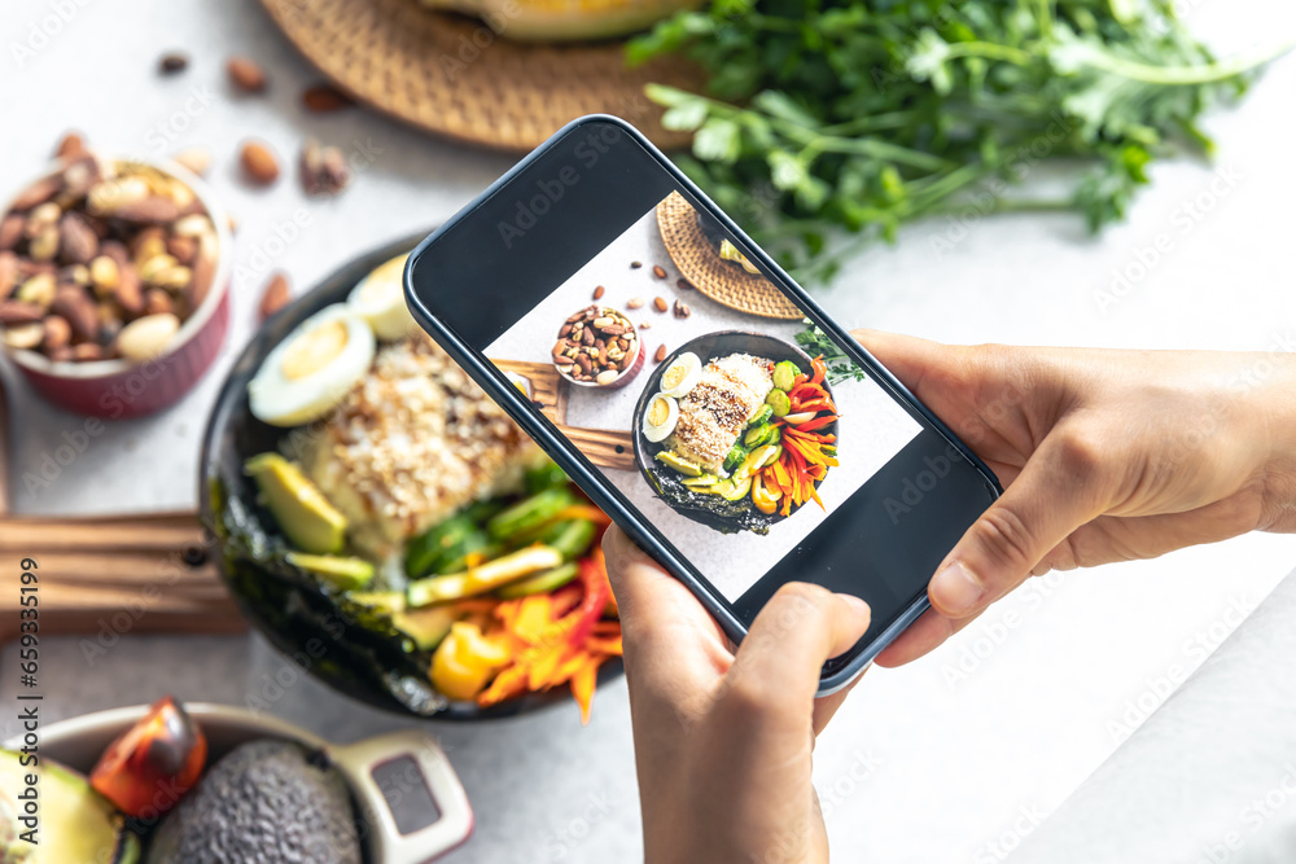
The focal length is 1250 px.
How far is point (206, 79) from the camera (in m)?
0.541
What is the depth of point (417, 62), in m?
0.526
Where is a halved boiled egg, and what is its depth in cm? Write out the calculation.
Position in the image: (312, 368)
Opposite edges: (258, 419), (363, 320)
Apparent size = sqrt((363 - 258)**2 + (419 - 320)**2) = 144 px
Physical size ~ 5.1 cm
Depth = focal length * physical size / apparent size = 1250 * 5.1 / 144 = 44.3 cm
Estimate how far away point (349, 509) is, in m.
0.454
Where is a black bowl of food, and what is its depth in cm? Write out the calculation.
Position in the image: (398, 514)
Opposite edges: (258, 332), (546, 701)
Apparent size = sqrt((546 - 258)**2 + (701 - 332)**2) = 468 px
Physical size ~ 16.6 cm
Depth = focal length * physical size / apparent size = 1250 * 16.6 / 468 = 44.3 cm
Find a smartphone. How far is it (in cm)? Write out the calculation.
Position in the image: (695, 385)
Opposite edges: (477, 198), (923, 582)
Apparent size = sqrt((923 - 477)**2 + (582 - 198)**2) = 589 px
Physical size ~ 15.7 cm
Depth = focal length * physical size / apparent size = 1250 * 15.7 / 589 = 33.3 cm
